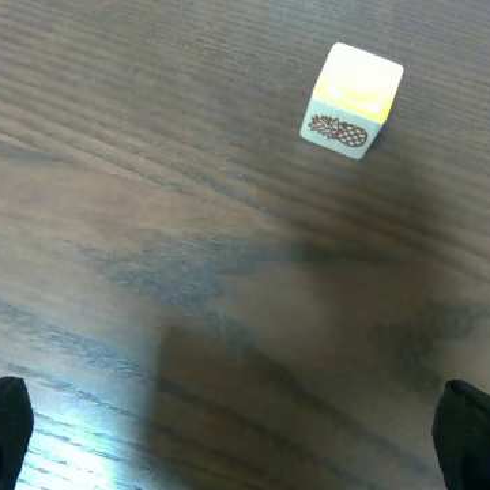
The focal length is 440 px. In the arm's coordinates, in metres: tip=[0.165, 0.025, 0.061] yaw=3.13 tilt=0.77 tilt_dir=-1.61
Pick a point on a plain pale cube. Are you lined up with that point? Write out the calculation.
Plain pale cube: pixel (360, 76)
Going straight down, the gripper lands at: (219, 396)
Error right in the picture: about 0.052 m
Error up in the picture: about 0.118 m
Picture right, in the arm's axes = (cos(yaw), sin(yaw)) = (cos(3.13), sin(3.13)) = (-1.000, 0.012)
Picture up, in the arm's axes = (-sin(yaw), cos(yaw)) = (-0.012, -1.000)
Move = error right * picture right + error up * picture up = 0.052 * (-1.000, 0.012) + 0.118 * (-0.012, -1.000) = (-0.053, -0.117) m
Target = tip + move = (0.165, 0.025) + (-0.053, -0.117) = (0.112, -0.092) m
Distance to move = sqrt((-0.053)^2 + (-0.117)^2) = 0.128 m
Lined up (within 0.02 m)? 0.128 >= 0.02, so no
